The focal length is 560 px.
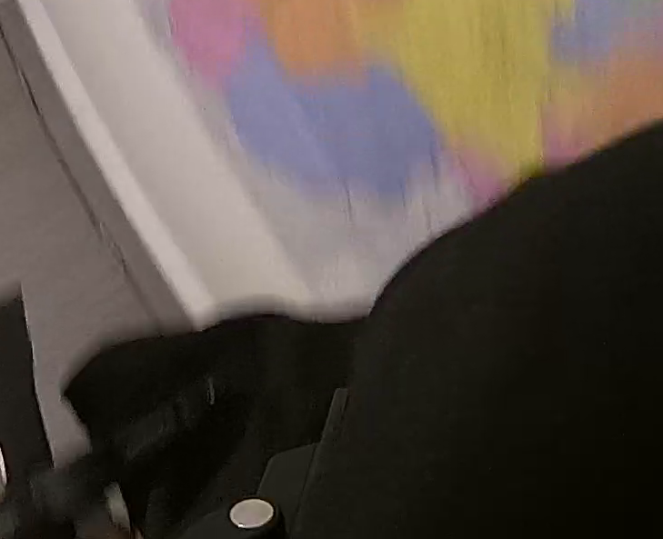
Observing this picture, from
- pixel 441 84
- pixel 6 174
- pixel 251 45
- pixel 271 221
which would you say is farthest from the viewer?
pixel 6 174

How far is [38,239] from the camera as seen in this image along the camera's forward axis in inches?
49.75

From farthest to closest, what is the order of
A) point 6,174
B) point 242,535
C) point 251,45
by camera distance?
point 6,174
point 251,45
point 242,535

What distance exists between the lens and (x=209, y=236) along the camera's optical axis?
0.937m

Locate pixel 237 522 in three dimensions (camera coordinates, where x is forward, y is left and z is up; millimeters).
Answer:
(79, 15, -39)

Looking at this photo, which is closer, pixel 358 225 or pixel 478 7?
pixel 478 7

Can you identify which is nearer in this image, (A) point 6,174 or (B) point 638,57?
(B) point 638,57

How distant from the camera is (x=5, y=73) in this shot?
126.8 centimetres

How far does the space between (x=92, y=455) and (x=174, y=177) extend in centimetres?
73.5

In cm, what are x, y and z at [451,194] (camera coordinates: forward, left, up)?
(31.3, -6.8, 4.3)

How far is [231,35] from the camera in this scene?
427 mm

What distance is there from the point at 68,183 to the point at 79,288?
26.7cm

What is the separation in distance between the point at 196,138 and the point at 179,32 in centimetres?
17.3

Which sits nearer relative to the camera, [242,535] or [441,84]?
[242,535]

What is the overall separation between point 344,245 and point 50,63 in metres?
1.192

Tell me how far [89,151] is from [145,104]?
0.606 m

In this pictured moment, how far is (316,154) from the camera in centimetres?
42.6

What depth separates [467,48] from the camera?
23.4 centimetres

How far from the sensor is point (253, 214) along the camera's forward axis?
66.0 centimetres

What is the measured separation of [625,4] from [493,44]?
69 mm

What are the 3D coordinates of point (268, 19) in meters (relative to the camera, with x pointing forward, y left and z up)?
(0.364, 0.048, 0.174)

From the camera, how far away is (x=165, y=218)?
1.210 meters

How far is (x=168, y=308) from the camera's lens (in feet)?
4.374
